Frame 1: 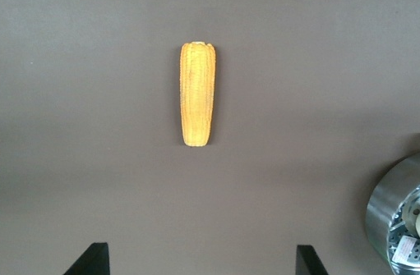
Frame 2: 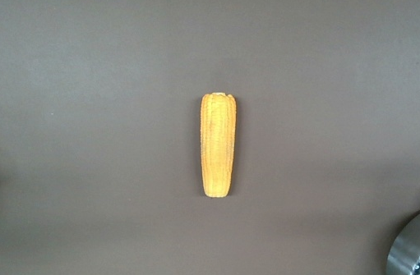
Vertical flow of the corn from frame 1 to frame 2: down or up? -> down
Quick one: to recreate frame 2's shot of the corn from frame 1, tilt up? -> yes
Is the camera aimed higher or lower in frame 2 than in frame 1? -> higher
